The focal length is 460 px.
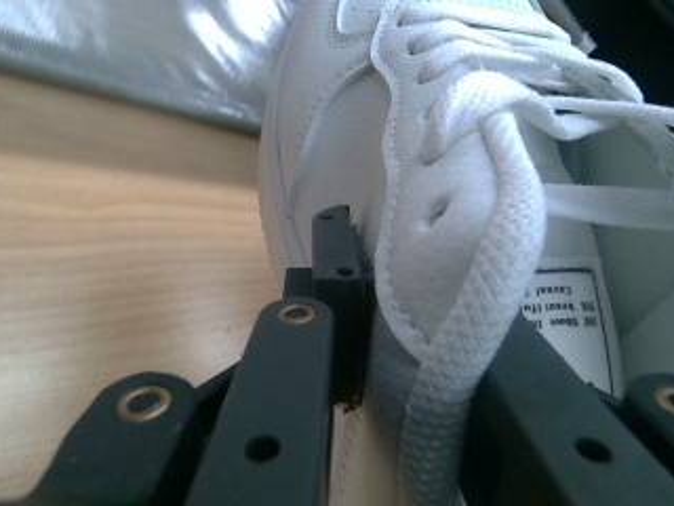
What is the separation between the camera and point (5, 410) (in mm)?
153

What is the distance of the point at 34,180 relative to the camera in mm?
203

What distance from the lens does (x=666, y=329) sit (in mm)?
108

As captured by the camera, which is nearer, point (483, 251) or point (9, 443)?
point (483, 251)

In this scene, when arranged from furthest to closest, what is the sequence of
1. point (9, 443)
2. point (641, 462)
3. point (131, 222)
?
point (131, 222) → point (9, 443) → point (641, 462)

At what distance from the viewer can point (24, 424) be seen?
0.505 ft

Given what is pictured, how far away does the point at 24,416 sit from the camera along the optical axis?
0.509 ft

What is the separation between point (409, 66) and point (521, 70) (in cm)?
3.1

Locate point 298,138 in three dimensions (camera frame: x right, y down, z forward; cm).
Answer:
(-1.2, -3.5, 13.8)

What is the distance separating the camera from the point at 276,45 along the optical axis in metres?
0.44

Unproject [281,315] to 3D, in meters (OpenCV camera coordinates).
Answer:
(-0.009, 0.010, 0.076)

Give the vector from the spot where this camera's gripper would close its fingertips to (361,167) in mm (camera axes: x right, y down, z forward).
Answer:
(-4, -23, 1)

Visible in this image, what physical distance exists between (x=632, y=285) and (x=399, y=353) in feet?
0.26

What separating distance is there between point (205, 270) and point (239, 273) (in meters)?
0.02

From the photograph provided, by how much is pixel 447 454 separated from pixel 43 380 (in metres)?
0.16

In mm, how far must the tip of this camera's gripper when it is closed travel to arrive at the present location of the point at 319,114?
48

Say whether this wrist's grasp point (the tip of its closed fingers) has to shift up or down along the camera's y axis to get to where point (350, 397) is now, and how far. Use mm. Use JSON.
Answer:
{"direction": "down", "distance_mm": 25}

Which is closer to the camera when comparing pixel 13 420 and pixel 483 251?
pixel 483 251

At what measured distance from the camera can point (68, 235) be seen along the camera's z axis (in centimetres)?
20.0

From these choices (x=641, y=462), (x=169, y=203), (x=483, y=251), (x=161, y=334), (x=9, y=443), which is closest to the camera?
(x=641, y=462)

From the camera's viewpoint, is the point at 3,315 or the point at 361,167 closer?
the point at 361,167

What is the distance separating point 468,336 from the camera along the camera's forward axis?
66mm

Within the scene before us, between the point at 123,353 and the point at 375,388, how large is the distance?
0.477 feet

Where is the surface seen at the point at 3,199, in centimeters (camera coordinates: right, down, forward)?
(-13.9, -2.2, 19.0)

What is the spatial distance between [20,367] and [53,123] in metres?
0.13

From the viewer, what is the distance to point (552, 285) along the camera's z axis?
0.13 m

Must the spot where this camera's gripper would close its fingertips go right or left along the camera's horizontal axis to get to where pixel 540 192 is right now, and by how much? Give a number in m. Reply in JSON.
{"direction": "right", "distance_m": 0.023}
